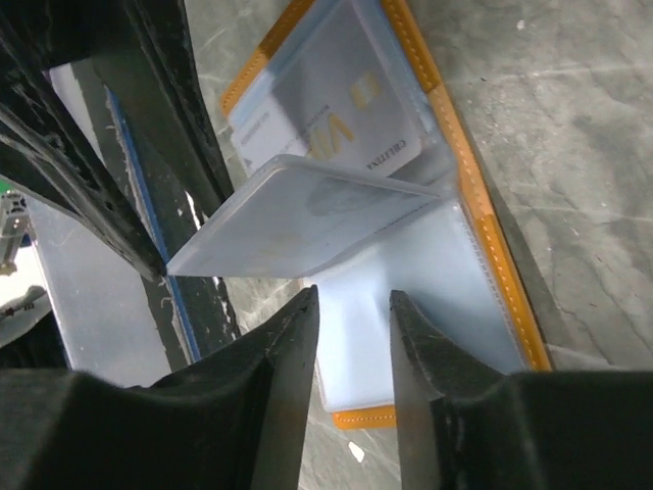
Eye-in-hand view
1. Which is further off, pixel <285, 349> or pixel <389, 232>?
pixel <389, 232>
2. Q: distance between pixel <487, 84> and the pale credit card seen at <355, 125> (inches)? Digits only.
1.7
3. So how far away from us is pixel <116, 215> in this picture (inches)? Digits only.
4.6
